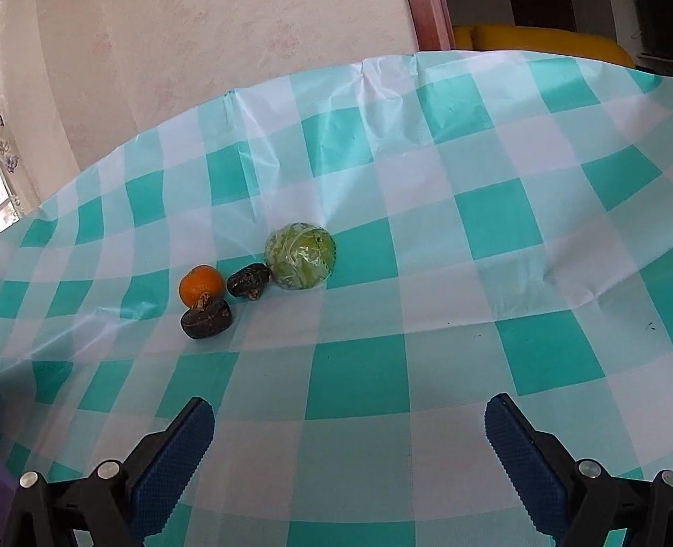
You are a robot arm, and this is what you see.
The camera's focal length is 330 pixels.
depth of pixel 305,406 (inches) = 7
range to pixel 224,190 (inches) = 12
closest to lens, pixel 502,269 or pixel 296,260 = pixel 502,269
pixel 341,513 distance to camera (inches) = 5
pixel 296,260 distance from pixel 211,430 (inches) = 7
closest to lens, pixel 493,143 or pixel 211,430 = pixel 211,430
